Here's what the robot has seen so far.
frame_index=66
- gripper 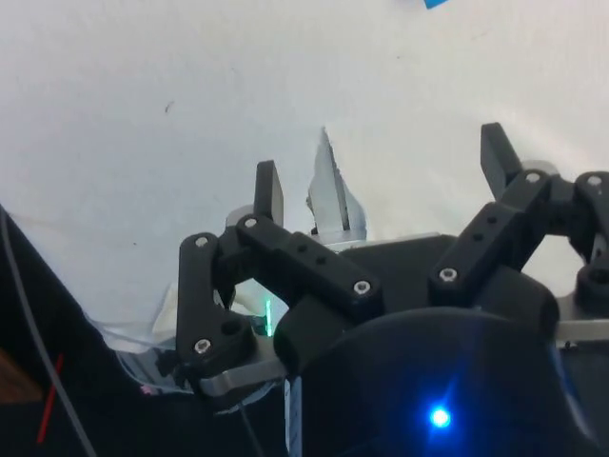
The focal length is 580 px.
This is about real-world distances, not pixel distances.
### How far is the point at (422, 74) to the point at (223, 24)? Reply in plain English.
The point at (422, 74) and the point at (223, 24) sit about 0.191 m from each other.

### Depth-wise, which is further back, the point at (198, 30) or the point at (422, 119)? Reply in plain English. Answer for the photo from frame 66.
Between the point at (198, 30) and the point at (422, 119), the greater distance from the camera belongs to the point at (422, 119).

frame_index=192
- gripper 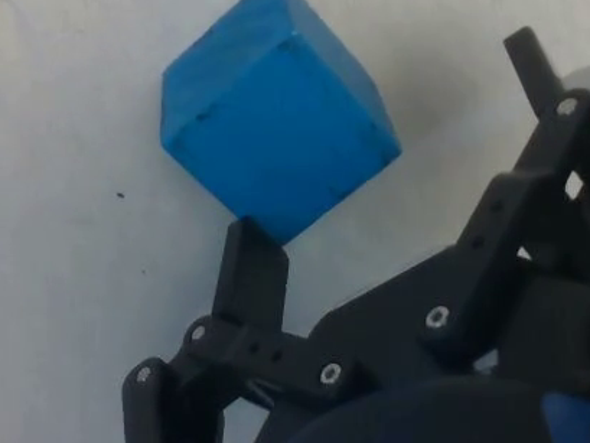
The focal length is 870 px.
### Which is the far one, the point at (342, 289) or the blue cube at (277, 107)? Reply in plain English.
In terms of distance to the camera, between the point at (342, 289) and the blue cube at (277, 107) the larger belongs to the point at (342, 289).

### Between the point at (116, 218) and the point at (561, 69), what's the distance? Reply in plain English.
In the real scene, the point at (116, 218) and the point at (561, 69) are separated by 0.159 m, point to point.

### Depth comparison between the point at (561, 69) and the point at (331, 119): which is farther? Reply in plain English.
For the point at (561, 69) versus the point at (331, 119), the deeper object is the point at (561, 69).

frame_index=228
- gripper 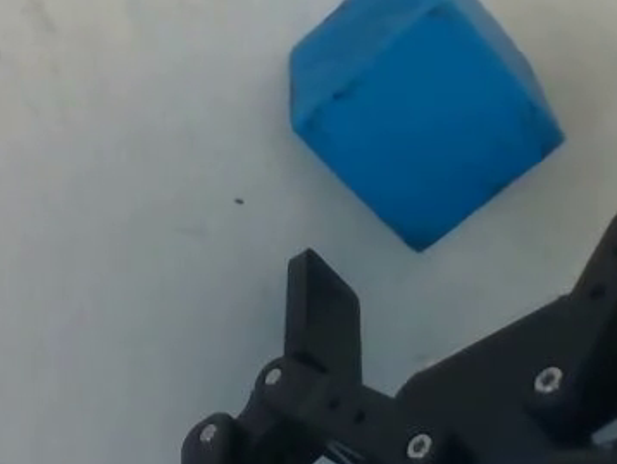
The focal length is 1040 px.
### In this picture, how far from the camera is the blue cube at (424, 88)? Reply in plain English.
The image puts the blue cube at (424, 88) at a depth of 0.252 m.

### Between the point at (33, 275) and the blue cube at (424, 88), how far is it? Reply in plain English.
The Euclidean distance from the blue cube at (424, 88) to the point at (33, 275) measures 0.148 m.

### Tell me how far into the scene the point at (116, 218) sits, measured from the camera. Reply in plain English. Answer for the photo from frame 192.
The depth of the point at (116, 218) is 0.306 m.

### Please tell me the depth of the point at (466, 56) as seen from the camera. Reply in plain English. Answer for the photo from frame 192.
From where the picture was taken, the point at (466, 56) is about 0.290 m away.

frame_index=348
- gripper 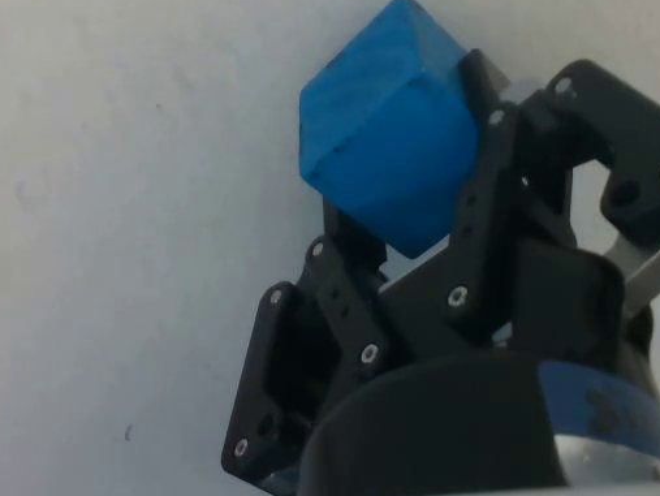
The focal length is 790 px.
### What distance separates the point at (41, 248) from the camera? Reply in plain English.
The depth of the point at (41, 248) is 0.372 m.

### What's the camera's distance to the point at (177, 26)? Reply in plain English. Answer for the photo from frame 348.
The image puts the point at (177, 26) at a depth of 0.300 m.

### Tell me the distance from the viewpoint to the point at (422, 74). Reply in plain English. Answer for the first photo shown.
From the lens, the point at (422, 74) is about 0.553 m away.

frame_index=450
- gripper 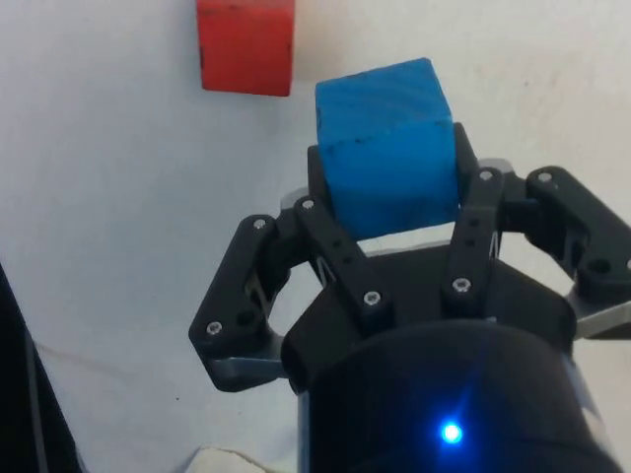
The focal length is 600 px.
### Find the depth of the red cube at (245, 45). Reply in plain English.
Relative to the camera, the red cube at (245, 45) sits at a depth of 0.320 m.

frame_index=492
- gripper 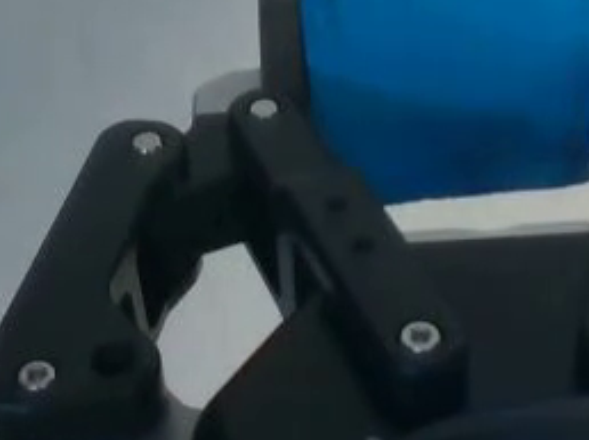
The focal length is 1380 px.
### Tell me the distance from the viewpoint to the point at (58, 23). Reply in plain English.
The camera sees the point at (58, 23) at a depth of 0.391 m.

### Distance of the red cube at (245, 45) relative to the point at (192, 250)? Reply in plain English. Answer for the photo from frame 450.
A string stretched from the point at (192, 250) to the red cube at (245, 45) would measure 0.202 m.

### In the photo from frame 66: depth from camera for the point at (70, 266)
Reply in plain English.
The distance from the camera to the point at (70, 266) comes out to 0.745 m.

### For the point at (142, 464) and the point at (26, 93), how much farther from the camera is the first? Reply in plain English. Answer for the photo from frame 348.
Taking the point at (26, 93) as the reference, the point at (142, 464) is farther away by 0.164 m.

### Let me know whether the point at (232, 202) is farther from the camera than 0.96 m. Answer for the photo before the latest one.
No

